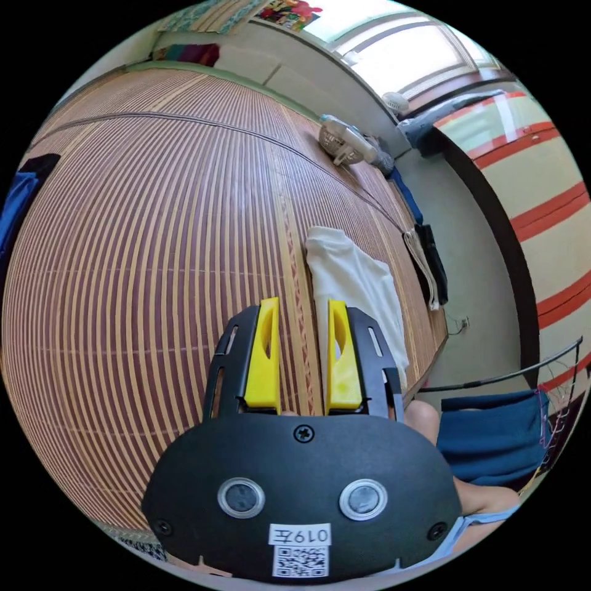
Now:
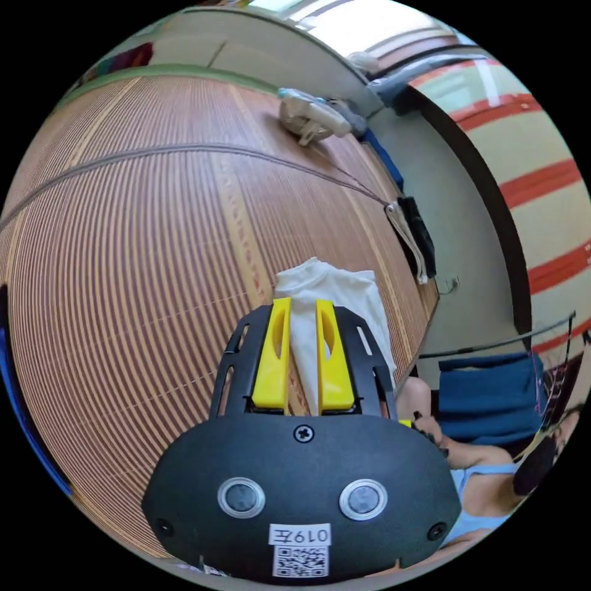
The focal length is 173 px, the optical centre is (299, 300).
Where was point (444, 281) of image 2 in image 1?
[453, 320]
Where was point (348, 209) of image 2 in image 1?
[370, 221]
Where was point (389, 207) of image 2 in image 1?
[407, 233]
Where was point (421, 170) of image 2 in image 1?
[441, 212]
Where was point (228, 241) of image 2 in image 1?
[270, 196]
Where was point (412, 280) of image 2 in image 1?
[424, 305]
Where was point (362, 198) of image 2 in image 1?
[383, 219]
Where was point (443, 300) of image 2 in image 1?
[451, 340]
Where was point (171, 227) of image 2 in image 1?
[230, 172]
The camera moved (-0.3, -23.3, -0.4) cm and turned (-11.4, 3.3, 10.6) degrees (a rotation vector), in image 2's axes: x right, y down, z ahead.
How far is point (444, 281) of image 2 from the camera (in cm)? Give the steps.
In image 1: (453, 320)
Lens distortion: too large to triangulate
Depth: about 206.4 cm
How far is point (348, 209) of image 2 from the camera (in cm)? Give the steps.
In image 1: (370, 221)
Lens distortion: too large to triangulate
Depth: about 84.4 cm
